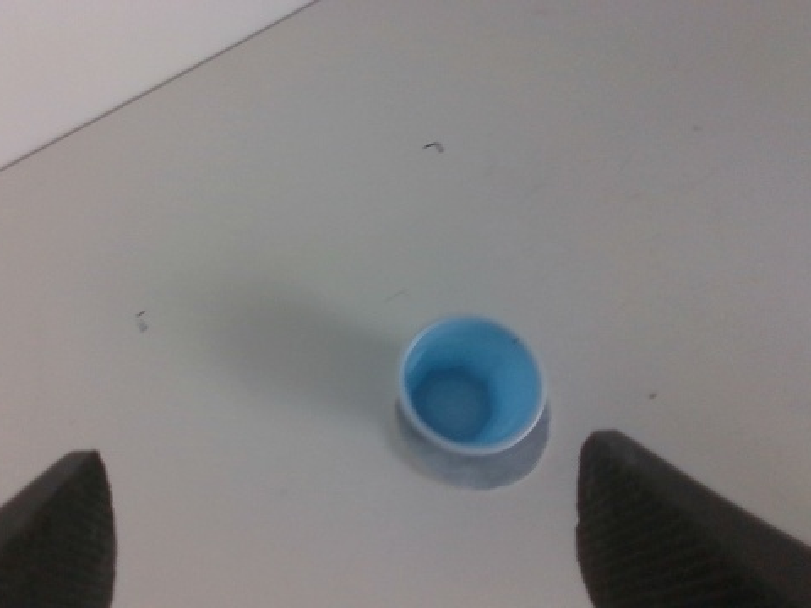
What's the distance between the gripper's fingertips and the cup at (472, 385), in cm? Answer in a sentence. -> The cup at (472, 385) sits 35.6 cm from the gripper's fingertips.
